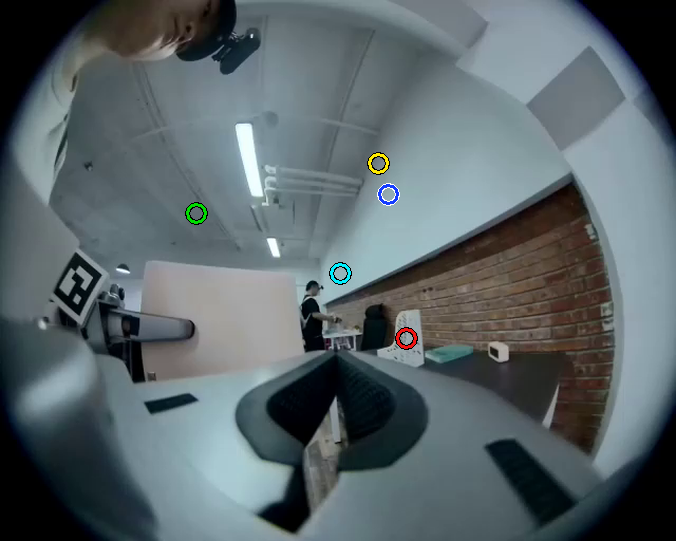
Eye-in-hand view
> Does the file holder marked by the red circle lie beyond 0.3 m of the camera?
yes
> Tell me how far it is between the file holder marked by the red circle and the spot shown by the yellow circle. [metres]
That's roughly 1.88 m.
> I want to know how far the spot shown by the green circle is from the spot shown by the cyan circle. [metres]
They're about 3.97 m apart.
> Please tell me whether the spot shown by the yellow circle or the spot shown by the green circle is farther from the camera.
The spot shown by the green circle sits farther back.
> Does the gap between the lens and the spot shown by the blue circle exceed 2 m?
no
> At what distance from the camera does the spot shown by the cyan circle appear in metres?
It's roughly 3.23 m from the lens.
